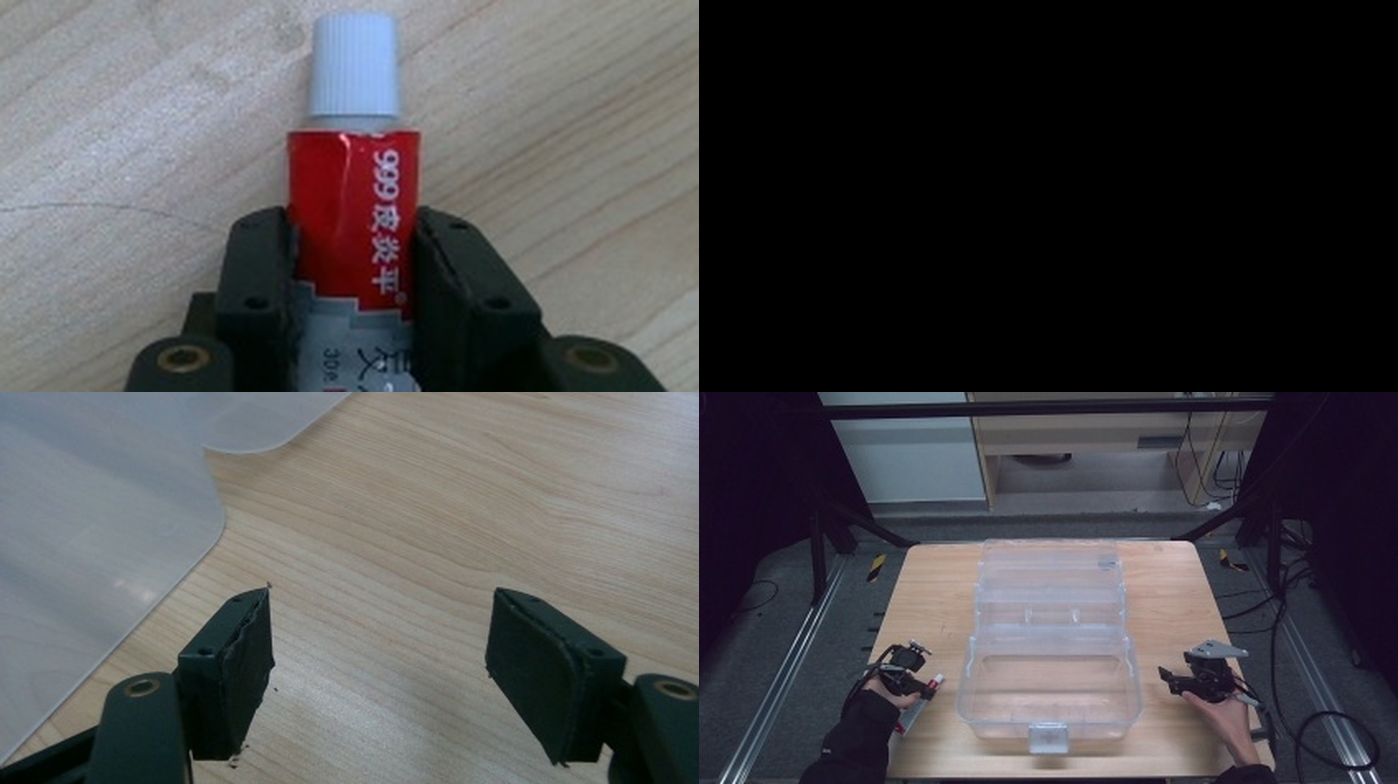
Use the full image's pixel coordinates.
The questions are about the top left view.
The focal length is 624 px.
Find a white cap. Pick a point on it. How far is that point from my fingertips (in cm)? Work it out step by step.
Where the fingertips would meet: pixel (336, 268), depth ≈ 11.4 cm
White cap: pixel (353, 64), depth ≈ 8.9 cm
Ahead = object depth - fingertip depth = 8.9 - 11.4 = -2.5 cm
Right of the fingertips ≈ 0.0 cm
Down from the fingertips ≈ -3.1 cm
Distance = sqrt(ahead^2 + right^2 + down^2) = sqrt((-2.5)^2 + 0.0^2 + (-3.1)^2) = 4.0 cm
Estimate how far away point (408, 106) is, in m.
0.116
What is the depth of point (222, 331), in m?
0.075
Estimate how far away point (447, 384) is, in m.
0.080
